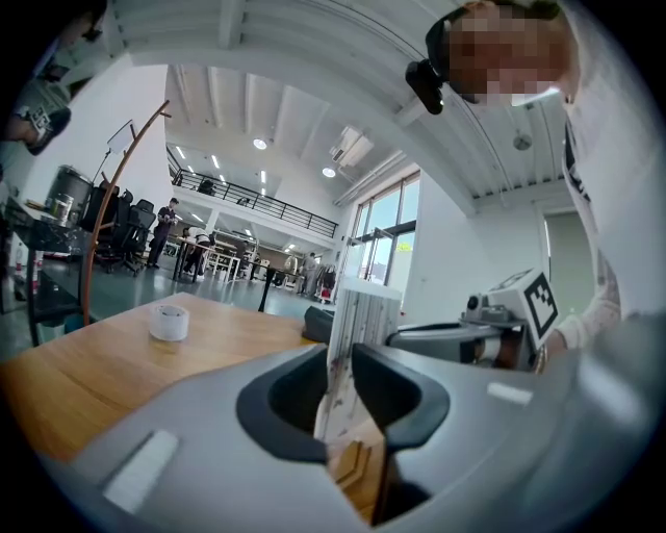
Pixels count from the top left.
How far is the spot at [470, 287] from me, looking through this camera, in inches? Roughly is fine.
Roughly 76 inches
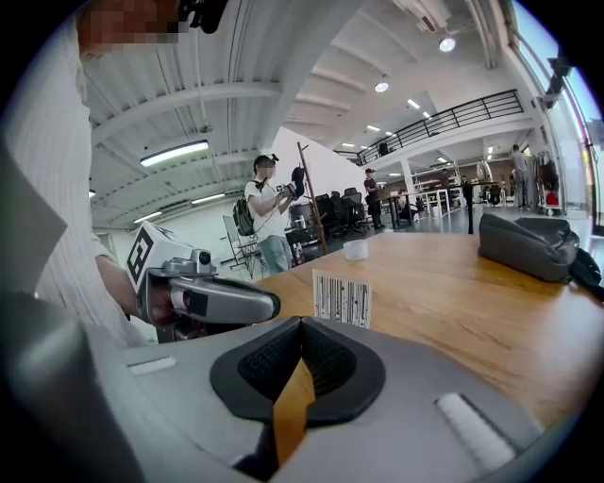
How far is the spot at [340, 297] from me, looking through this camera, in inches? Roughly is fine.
Roughly 7 inches
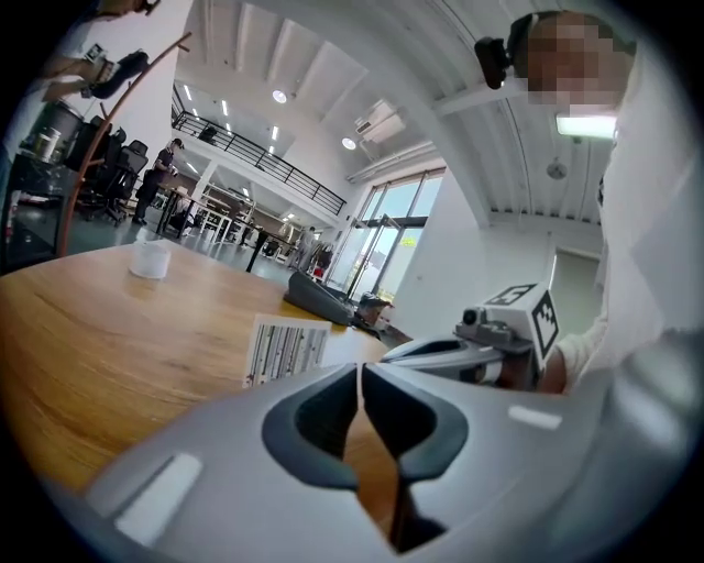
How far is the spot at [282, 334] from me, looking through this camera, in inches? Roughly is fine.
Roughly 6 inches
